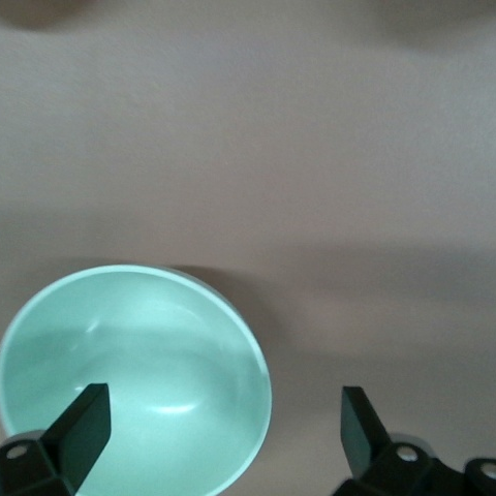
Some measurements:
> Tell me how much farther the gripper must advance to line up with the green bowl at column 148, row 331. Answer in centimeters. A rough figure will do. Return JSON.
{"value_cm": 8}
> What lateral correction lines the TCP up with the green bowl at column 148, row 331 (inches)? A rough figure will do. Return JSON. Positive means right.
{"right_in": -2}
